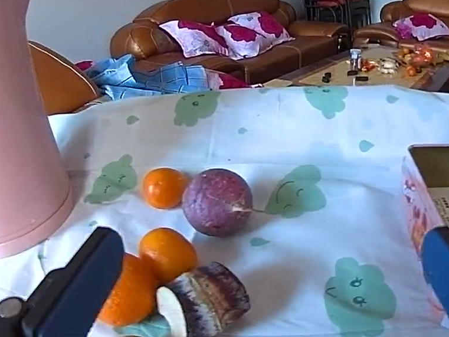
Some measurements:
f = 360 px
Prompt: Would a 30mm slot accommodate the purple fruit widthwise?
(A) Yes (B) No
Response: B

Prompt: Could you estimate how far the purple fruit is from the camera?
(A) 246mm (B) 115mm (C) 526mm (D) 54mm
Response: A

